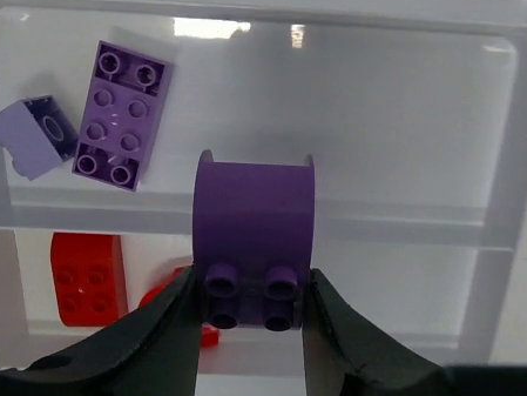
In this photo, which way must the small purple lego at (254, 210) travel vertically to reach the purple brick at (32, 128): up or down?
Up
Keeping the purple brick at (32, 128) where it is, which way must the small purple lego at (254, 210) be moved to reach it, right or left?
Left
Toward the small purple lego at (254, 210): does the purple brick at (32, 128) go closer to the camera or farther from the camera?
Closer
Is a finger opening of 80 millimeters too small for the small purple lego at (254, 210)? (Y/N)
N
